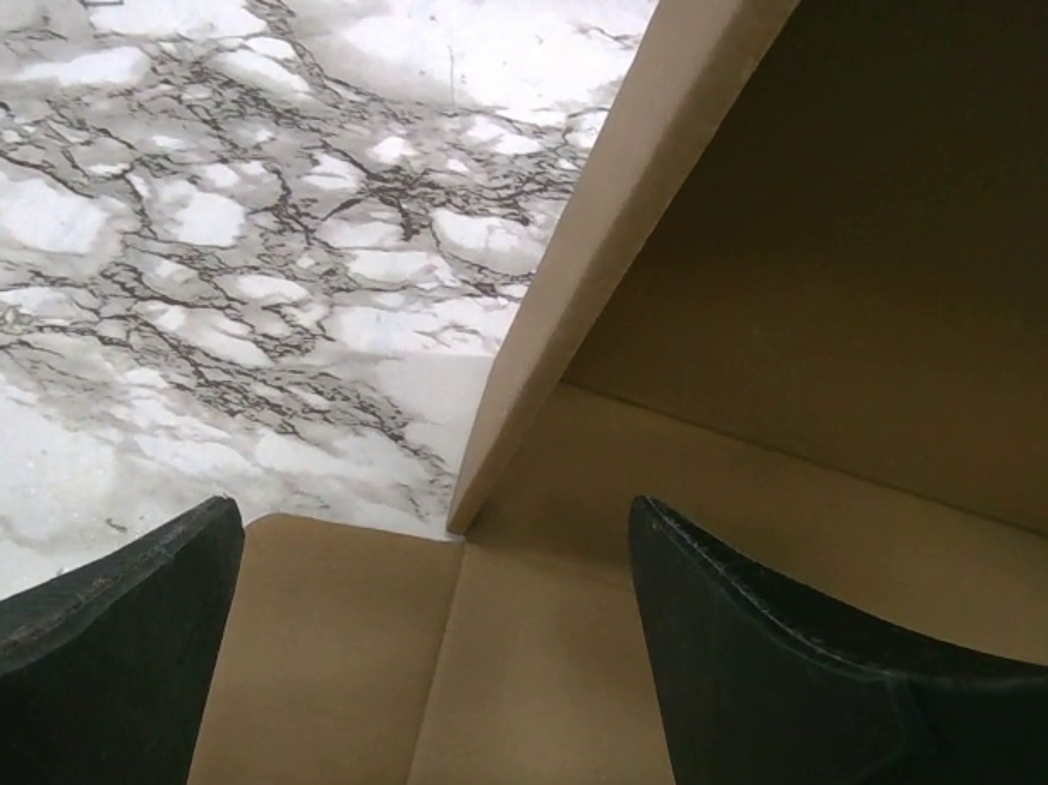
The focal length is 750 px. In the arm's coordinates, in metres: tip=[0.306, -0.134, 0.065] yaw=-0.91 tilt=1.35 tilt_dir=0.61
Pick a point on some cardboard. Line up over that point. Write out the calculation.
Cardboard: at (848, 347)
Where the gripper would land: (397, 581)
Gap right in the image: about 0.104 m
Gap up in the image: about 0.049 m
Image right, in the arm's axes = (cos(yaw), sin(yaw)) = (cos(-0.91), sin(-0.91)) = (0.614, -0.790)
Image up, in the arm's axes = (-sin(yaw), cos(yaw)) = (0.790, 0.614)
Move = gap right * image right + gap up * image up = 0.104 * (0.614, -0.790) + 0.049 * (0.790, 0.614) = (0.103, -0.052) m
New position = tip + move = (0.306, -0.134) + (0.103, -0.052) = (0.409, -0.186) m
Length of the move = sqrt(0.103^2 + (-0.052)^2) = 0.115 m
Lined up before moving (within 0.02 m)? 0.115 >= 0.02, so no
